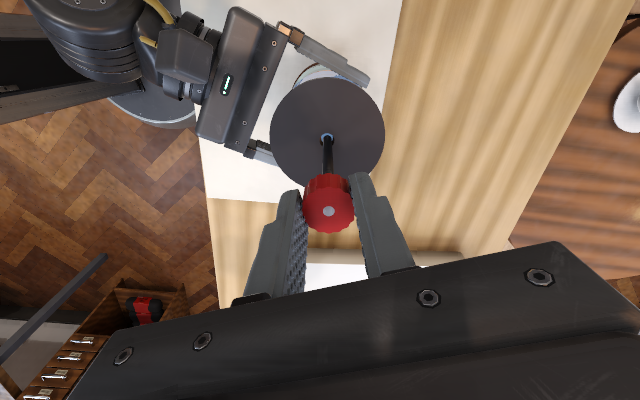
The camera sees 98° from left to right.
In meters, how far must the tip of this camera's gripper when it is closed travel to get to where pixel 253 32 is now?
0.153

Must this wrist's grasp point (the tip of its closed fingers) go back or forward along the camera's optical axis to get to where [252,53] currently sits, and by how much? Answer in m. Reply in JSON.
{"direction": "forward", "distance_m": 0.072}

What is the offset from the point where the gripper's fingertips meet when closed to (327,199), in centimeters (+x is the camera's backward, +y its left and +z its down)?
(1.5, 0.1, 0.1)

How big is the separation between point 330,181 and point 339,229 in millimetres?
26

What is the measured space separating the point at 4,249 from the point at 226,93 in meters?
2.459

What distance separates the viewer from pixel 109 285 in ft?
6.195

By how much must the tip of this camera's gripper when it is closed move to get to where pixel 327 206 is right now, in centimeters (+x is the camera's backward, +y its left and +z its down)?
(1.3, 0.1, 0.5)

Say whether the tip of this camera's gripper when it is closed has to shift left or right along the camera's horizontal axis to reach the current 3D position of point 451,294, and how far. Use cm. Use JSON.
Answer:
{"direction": "right", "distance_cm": 2.2}

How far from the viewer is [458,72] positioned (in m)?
0.425

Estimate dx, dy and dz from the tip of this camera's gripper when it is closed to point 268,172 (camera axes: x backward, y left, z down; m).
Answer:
(-0.347, 0.097, -0.048)

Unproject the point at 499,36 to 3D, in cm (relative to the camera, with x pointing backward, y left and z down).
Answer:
(-40.1, -25.8, -23.5)

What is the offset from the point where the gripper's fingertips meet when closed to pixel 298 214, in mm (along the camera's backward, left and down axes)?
(21, 15, 8)

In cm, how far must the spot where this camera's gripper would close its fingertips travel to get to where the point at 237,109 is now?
14.5

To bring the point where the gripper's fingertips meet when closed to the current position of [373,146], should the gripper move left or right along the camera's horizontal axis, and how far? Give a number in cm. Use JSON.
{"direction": "right", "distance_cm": 4.2}

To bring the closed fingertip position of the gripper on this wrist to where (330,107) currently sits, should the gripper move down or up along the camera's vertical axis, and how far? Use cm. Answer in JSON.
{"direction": "up", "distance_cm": 7.4}

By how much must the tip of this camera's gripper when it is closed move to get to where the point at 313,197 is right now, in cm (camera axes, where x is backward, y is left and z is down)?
(1.5, 0.8, 0.0)

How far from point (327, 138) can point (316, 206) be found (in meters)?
0.108

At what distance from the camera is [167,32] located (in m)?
0.159

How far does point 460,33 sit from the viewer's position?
0.400 m

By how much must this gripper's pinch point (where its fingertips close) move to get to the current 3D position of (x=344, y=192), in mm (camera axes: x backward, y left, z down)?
(17, -8, -2)
